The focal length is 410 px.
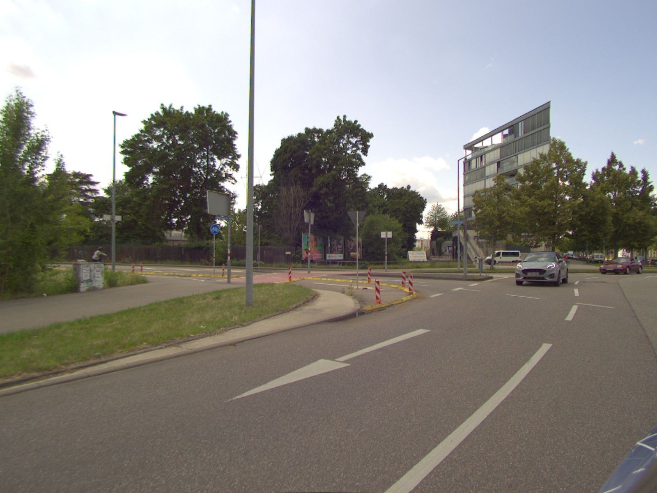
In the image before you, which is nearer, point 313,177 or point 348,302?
point 348,302

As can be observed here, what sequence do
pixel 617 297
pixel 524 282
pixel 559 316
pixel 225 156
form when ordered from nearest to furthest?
pixel 559 316
pixel 617 297
pixel 524 282
pixel 225 156

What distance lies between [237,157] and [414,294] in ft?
162

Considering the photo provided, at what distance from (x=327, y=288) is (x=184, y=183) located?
42387 mm

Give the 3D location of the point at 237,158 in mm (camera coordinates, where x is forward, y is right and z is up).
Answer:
(59271, -13323, 12355)

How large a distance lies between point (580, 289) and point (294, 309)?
39.4 ft

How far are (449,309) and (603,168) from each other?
4713cm

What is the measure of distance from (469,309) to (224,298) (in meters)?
7.23

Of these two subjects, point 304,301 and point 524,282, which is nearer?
point 304,301

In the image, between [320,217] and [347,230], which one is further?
[347,230]

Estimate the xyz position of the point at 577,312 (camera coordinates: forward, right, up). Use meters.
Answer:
(9.98, 6.02, -1.54)

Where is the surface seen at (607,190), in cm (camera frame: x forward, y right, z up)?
(4545, 3076, 598)

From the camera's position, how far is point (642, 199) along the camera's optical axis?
43446 millimetres

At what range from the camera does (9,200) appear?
13.4m

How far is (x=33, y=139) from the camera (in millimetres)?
13769

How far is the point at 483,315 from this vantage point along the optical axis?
9671 mm

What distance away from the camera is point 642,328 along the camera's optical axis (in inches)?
311

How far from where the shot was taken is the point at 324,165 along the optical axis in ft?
162

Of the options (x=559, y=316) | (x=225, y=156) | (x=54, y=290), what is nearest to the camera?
(x=559, y=316)

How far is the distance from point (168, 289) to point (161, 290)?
59 cm

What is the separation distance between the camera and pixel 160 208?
54912 millimetres

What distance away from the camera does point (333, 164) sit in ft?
141

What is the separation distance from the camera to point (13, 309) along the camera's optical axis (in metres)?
10.5
